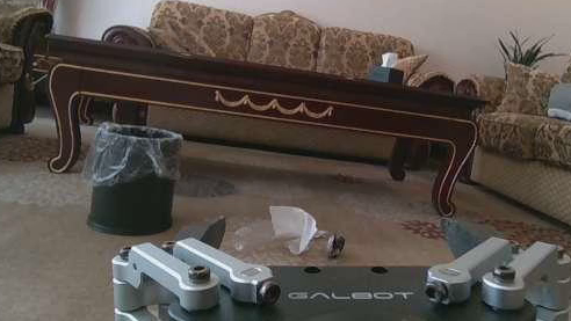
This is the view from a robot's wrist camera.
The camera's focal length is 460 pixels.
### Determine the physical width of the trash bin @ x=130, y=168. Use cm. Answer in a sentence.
I'd say 22.3 centimetres.

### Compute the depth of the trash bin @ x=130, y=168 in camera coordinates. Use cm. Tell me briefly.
About 115.7 centimetres from the camera.

